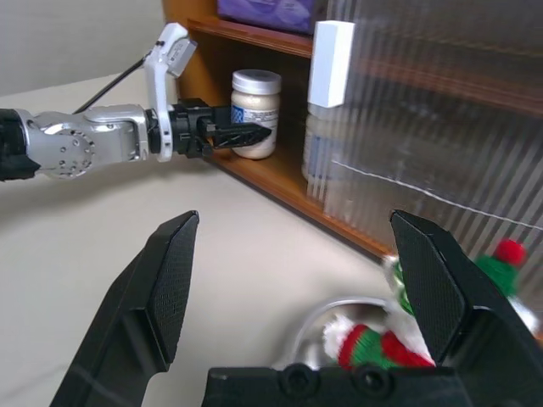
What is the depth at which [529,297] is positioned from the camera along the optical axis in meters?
0.23

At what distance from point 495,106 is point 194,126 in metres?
0.26

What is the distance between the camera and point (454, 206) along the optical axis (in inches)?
9.34

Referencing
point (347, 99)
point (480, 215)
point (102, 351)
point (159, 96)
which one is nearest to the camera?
point (102, 351)

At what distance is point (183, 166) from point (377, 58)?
283 mm

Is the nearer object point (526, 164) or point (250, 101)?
point (526, 164)

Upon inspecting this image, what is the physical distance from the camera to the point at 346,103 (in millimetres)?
264

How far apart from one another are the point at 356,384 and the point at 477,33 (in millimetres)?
209

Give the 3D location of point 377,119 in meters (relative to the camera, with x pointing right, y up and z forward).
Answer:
(0.083, 0.061, 0.251)

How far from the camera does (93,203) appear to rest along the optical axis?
0.37m

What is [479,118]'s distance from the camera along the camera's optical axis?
0.669 ft

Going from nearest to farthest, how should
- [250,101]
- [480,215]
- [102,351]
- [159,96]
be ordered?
[102,351]
[480,215]
[159,96]
[250,101]

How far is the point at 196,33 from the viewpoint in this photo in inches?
15.07

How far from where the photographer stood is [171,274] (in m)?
0.08

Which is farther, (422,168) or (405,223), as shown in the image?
(422,168)

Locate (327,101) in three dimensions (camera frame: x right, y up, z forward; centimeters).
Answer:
(4.5, 7.5, 25.2)

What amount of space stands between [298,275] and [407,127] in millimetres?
151

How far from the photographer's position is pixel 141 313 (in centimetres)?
6.8

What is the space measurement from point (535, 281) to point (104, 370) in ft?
0.86

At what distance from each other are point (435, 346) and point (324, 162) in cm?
24.0

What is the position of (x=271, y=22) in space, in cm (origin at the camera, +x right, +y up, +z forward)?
(0.5, 17.7, 33.0)

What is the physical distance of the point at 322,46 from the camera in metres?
0.23

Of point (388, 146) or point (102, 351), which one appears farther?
point (388, 146)
